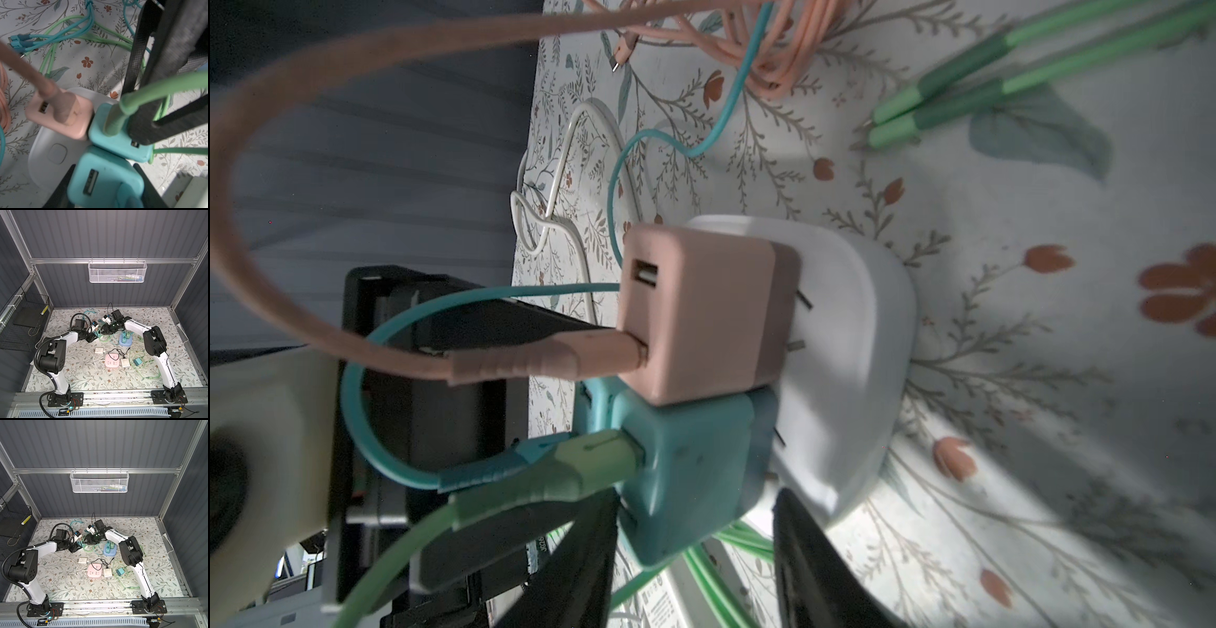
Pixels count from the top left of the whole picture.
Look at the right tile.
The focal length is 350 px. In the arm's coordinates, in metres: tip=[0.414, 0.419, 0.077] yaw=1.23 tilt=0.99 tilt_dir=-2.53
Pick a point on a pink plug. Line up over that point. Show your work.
Pink plug: pixel (700, 314)
Going straight down, the gripper lands at: (704, 501)
Offset right in the image ≈ 0.010 m
Offset up in the image ≈ 0.048 m
Image right, in the arm's axes = (cos(yaw), sin(yaw)) = (cos(1.23), sin(1.23)) = (0.334, 0.942)
Image up, in the arm's axes = (-sin(yaw), cos(yaw)) = (-0.942, 0.334)
Move = offset right × image right + offset up × image up = 0.010 × (0.334, 0.942) + 0.048 × (-0.942, 0.334) = (-0.042, 0.025) m
Goal = tip + move = (0.414, 0.419) + (-0.042, 0.025) = (0.372, 0.444) m
Length of the move = √((-0.042)² + 0.025²) = 0.049 m
Already lined up (within 0.02 m)? 0.049 ≥ 0.02, so no
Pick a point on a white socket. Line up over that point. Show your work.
White socket: pixel (852, 326)
Going straight down, the gripper lands at: (704, 501)
Offset right in the image ≈ 0.029 m
Offset up in the image ≈ 0.045 m
Image right, in the arm's axes = (cos(yaw), sin(yaw)) = (cos(1.23), sin(1.23)) = (0.334, 0.942)
Image up, in the arm's axes = (-sin(yaw), cos(yaw)) = (-0.942, 0.334)
Move = offset right × image right + offset up × image up = 0.029 × (0.334, 0.942) + 0.045 × (-0.942, 0.334) = (-0.033, 0.042) m
Goal = tip + move = (0.414, 0.419) + (-0.033, 0.042) = (0.381, 0.461) m
Length of the move = √((-0.033)² + 0.042²) = 0.053 m
Already lined up (within 0.02 m)? 0.053 ≥ 0.02, so no
